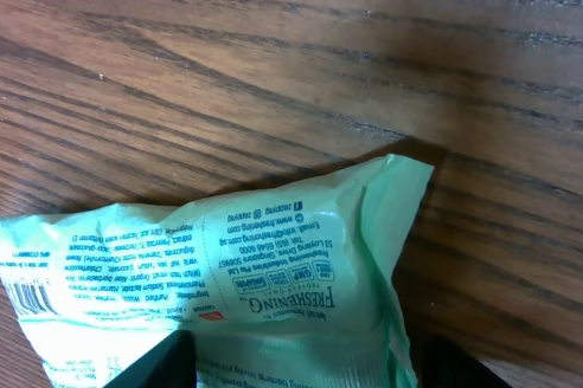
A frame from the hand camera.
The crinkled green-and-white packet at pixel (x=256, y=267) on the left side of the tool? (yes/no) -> yes
